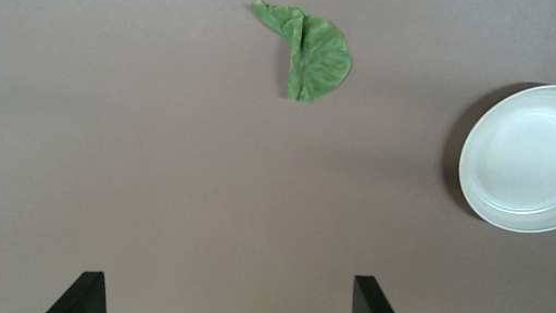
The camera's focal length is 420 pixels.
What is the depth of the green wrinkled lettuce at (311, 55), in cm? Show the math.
Real span ≈ 11.7 cm
Endpoints: (291, 7), (326, 92)
Span in pixels = sqrt((326 - 291)^2 + (92 - 7)^2) = 92 px
Depth = focal length * real span / span in pixels = 420 * 11.7 / 92 = 53.4 cm
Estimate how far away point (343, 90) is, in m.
0.551
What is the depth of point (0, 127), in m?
0.611
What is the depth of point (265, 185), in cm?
59.9
